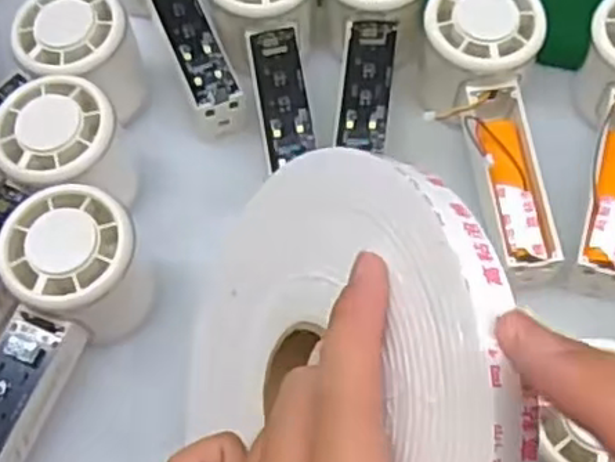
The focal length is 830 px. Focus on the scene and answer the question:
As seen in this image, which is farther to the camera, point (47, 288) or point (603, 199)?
point (603, 199)

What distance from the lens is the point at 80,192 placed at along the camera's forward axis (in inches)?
14.20

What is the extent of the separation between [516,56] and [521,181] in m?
0.062

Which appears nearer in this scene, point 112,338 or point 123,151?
point 112,338

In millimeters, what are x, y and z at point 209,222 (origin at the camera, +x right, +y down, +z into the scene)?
(-50, -4, 423)

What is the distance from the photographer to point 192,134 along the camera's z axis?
1.480ft

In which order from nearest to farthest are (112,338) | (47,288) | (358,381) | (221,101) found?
(358,381) < (47,288) < (112,338) < (221,101)

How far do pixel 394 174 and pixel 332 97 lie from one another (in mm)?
187

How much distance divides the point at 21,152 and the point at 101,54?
67 millimetres

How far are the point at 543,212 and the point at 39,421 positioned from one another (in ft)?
0.797

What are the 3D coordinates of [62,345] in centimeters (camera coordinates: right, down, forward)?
(-10.6, 5.0, 36.0)

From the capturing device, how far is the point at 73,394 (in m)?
0.368

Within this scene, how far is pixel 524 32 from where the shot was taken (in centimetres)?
40.4

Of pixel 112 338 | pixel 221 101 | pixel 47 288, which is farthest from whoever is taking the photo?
pixel 221 101

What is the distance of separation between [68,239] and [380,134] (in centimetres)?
15.4

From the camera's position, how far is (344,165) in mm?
252

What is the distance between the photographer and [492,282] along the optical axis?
0.693ft

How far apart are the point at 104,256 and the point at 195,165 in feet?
0.356

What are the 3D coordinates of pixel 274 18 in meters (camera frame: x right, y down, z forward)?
(-0.017, -0.108, 0.428)

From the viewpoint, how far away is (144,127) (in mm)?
448

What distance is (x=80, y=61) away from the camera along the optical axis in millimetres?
405

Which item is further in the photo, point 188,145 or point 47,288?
point 188,145

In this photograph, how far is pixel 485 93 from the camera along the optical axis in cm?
41.5
